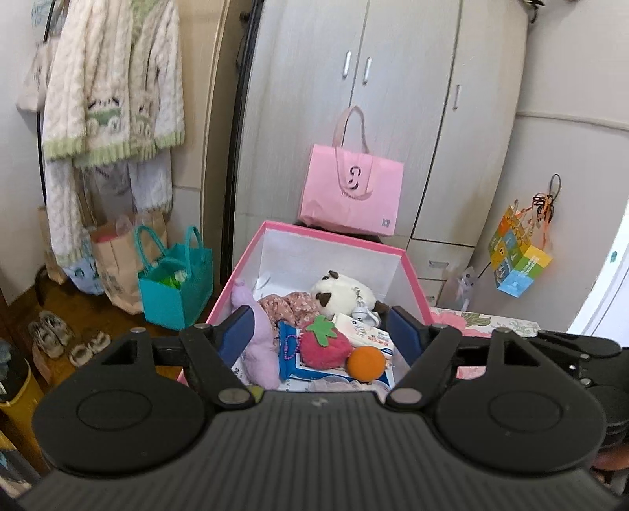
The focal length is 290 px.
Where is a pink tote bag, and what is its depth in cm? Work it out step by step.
Pixel: (350, 194)
Endpoints: (309, 162), (401, 178)
Apparent size = √((401 − 309)² + (178 − 162)²) = 93 px
True size ≈ 31.2 cm
Depth = focal length × true size ÷ apparent size = 290 × 31.2 ÷ 93 = 97.3 cm
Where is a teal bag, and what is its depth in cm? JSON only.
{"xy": [171, 307], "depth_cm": 85.6}
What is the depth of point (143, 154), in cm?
83.1
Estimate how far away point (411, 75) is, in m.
0.876
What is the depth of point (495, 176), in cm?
105.5
